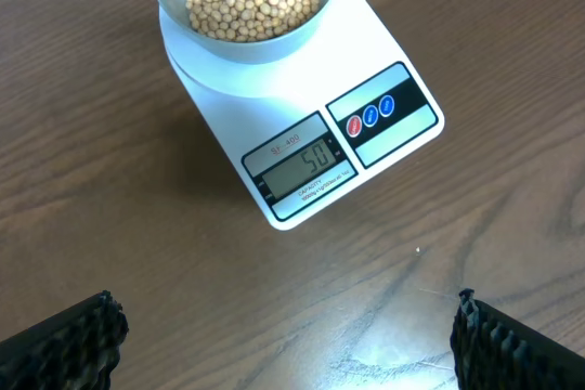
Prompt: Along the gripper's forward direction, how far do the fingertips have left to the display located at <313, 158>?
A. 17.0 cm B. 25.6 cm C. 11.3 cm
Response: A

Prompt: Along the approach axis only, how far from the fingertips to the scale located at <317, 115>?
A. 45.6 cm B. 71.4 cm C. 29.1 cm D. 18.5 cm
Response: D

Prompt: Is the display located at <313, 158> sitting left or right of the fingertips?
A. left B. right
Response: B

